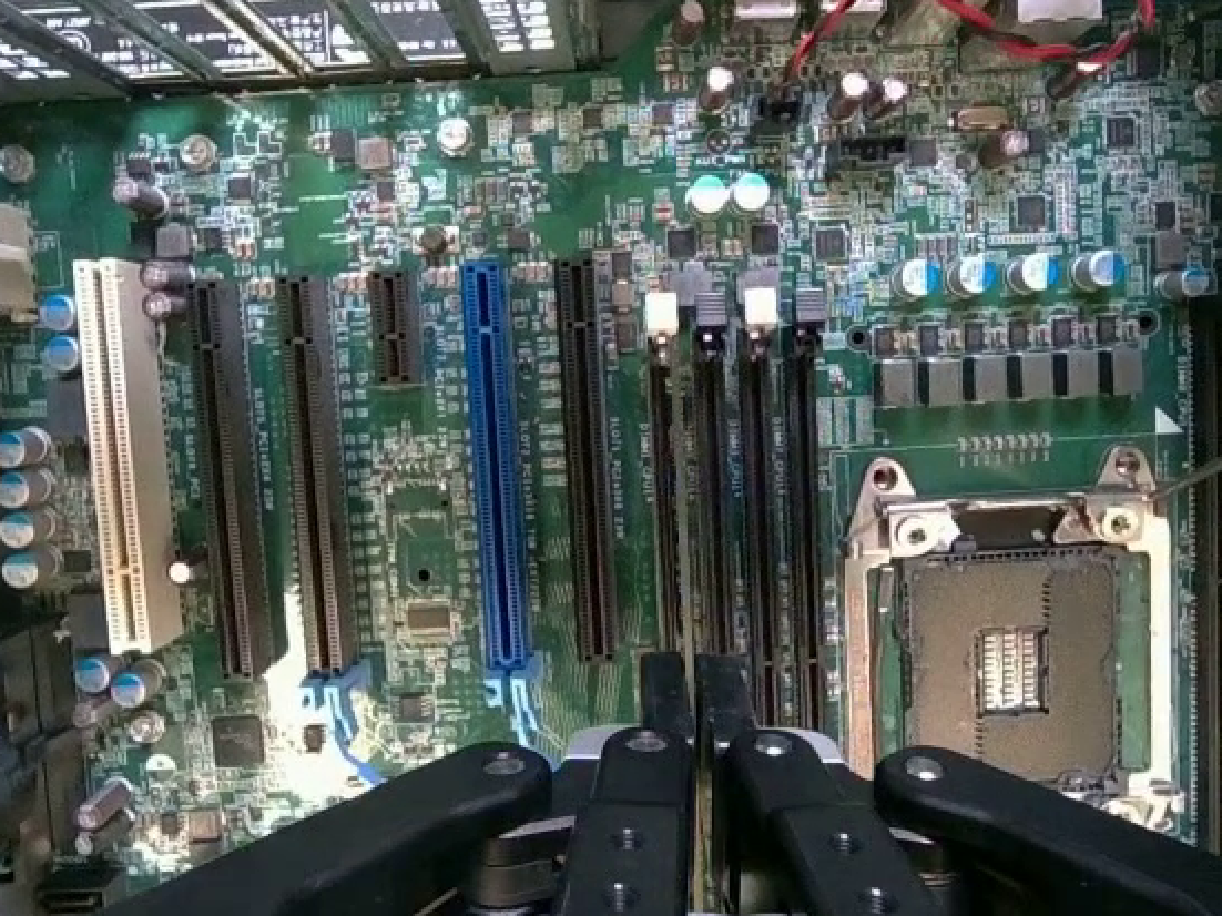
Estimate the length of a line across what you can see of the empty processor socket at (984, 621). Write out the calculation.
Actual size ≈ 7.6 cm
Edges: (848, 623), (1170, 619)
Size in the image = √((1170 − 848)² + (623 − 619)²) = 322 px
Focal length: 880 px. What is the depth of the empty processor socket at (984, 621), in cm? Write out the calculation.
Depth = focal length × actual size ÷ size in the image = 880 × 7.6 ÷ 322 = 20.8 cm
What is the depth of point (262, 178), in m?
0.199
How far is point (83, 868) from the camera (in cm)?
20.7
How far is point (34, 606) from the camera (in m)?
0.204
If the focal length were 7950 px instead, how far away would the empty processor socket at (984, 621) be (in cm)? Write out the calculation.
Depth = focal length × actual size ÷ size in the image = 7950 × 7.6 ÷ 322 = 187.6 cm
